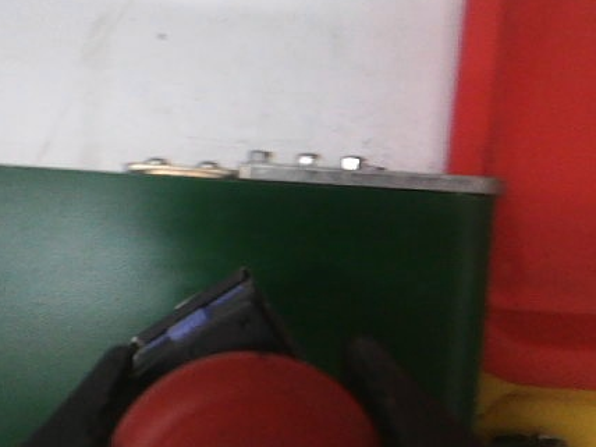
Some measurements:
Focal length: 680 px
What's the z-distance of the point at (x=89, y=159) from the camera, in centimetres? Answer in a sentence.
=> The point at (x=89, y=159) is at a depth of 25.9cm.
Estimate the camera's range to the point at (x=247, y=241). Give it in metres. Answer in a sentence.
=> The distance from the camera to the point at (x=247, y=241) is 0.194m.
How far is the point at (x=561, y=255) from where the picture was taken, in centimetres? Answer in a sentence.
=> Looking through the camera, the point at (x=561, y=255) is about 27.5cm away.
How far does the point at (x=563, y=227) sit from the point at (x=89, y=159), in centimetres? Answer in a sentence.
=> As the crow flies, the point at (x=89, y=159) to the point at (x=563, y=227) is 18.4cm.
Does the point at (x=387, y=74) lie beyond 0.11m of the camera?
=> Yes.
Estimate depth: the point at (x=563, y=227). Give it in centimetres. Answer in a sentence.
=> The camera sees the point at (x=563, y=227) at a depth of 27.6cm.
